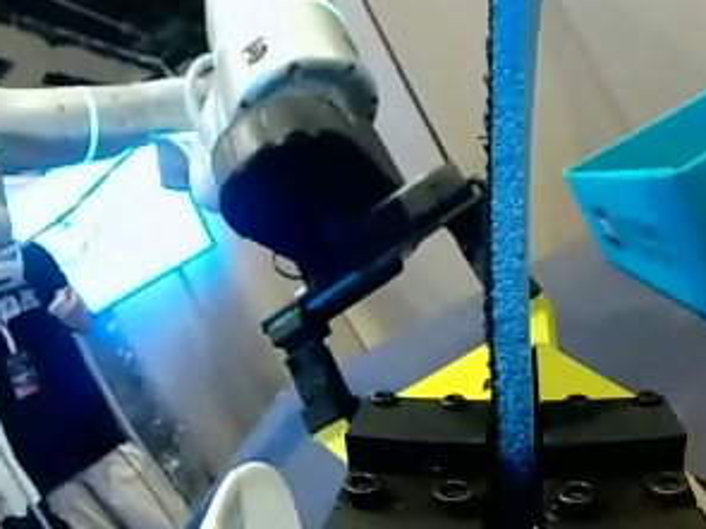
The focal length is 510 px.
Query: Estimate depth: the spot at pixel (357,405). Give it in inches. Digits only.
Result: 9.3
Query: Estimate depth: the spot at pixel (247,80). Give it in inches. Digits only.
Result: 10.8
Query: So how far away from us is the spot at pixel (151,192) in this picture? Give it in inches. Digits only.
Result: 82.0
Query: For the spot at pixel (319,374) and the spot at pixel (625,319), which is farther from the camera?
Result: spot at pixel (625,319)
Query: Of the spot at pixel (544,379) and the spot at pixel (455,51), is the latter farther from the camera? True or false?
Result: True
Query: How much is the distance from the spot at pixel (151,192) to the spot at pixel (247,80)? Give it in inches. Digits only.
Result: 78.7
